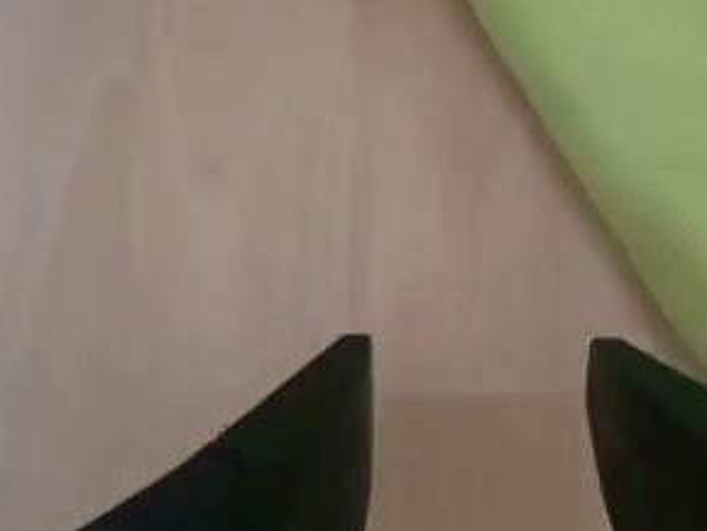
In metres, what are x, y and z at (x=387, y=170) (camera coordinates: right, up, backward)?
(0.008, 0.020, -0.167)

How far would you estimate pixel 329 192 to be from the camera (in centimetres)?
16.8

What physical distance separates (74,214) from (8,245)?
0.015m

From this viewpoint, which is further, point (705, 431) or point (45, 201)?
point (45, 201)

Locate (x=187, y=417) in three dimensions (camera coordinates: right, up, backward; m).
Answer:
(-0.033, -0.030, -0.164)

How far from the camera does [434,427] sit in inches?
6.25

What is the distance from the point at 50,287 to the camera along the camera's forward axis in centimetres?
17.1

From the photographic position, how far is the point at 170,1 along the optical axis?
178mm

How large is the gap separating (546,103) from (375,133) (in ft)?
0.119

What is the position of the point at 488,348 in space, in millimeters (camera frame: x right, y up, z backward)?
(27, -17, -160)

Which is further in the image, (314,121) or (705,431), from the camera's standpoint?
(314,121)

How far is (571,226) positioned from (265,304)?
0.065m

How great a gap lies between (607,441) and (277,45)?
4.53 inches

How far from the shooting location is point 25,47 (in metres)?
0.180

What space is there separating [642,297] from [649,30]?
0.054m

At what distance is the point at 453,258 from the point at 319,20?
6.0cm

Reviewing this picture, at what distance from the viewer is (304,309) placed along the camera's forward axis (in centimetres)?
16.5

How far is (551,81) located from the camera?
159 millimetres

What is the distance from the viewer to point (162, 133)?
0.174 metres

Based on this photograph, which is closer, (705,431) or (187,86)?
(705,431)

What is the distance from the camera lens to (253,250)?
0.551 feet
